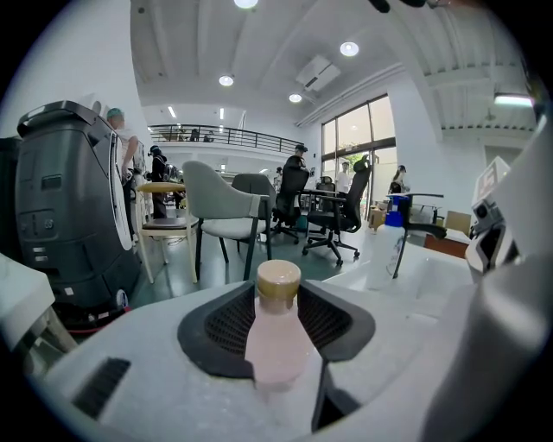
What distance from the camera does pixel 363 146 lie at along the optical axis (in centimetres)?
393.6

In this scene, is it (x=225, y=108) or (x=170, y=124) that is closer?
(x=170, y=124)

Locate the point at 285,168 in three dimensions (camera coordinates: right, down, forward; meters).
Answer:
(0.108, -0.613, 1.522)

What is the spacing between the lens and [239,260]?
120.9cm

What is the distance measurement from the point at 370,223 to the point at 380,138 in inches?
117.85

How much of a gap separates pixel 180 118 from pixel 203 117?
107.9cm

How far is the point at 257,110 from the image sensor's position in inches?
199.04

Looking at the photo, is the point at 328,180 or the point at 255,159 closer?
the point at 328,180

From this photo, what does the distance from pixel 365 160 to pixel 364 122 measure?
452.8 centimetres

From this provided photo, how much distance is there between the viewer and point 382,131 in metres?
3.17

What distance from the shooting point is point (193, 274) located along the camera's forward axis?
0.80 meters

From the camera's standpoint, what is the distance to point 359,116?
3.82 m

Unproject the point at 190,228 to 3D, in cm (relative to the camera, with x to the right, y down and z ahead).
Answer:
(-55.3, 5.9, 75.0)

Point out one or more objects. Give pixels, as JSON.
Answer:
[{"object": "bottle", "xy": [277, 332]}]

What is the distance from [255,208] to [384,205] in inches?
152.20

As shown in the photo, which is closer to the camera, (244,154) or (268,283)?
(268,283)

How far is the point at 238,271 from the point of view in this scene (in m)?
1.02

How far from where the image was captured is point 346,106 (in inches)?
154.55
